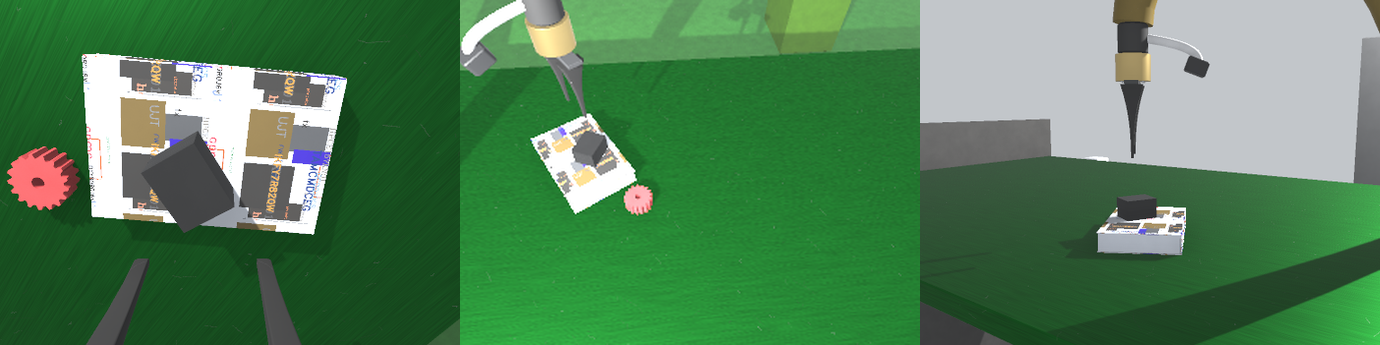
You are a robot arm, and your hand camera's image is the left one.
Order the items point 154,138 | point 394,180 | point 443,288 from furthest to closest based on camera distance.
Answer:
point 443,288, point 394,180, point 154,138

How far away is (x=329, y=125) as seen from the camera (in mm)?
237

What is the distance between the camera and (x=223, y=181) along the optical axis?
0.750 ft

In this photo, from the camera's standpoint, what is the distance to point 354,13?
0.781ft

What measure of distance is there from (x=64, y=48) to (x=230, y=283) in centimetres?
26.0

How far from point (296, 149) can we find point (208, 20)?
4.63 inches

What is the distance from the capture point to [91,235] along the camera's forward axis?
304 millimetres

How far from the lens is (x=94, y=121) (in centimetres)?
23.4

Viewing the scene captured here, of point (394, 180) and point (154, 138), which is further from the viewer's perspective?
point (394, 180)

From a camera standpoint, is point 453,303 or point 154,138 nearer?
point 154,138

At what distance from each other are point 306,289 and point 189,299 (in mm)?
122

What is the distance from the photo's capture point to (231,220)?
0.871ft

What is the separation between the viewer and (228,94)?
0.228 metres

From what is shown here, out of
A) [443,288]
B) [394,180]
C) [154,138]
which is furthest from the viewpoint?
[443,288]

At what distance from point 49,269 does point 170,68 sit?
0.240 metres

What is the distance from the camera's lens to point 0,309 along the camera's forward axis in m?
0.336

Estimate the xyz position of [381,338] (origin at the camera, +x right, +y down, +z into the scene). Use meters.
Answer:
(0.166, 0.182, 0.356)

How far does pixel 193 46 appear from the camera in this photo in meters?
0.244

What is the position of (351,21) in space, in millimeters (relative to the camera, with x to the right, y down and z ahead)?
(91, -113, 240)

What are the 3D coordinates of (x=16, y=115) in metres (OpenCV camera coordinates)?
(-0.178, -0.048, 0.262)

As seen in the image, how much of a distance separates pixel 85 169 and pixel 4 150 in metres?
0.070

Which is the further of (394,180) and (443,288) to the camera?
(443,288)

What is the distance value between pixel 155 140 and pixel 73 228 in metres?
0.136
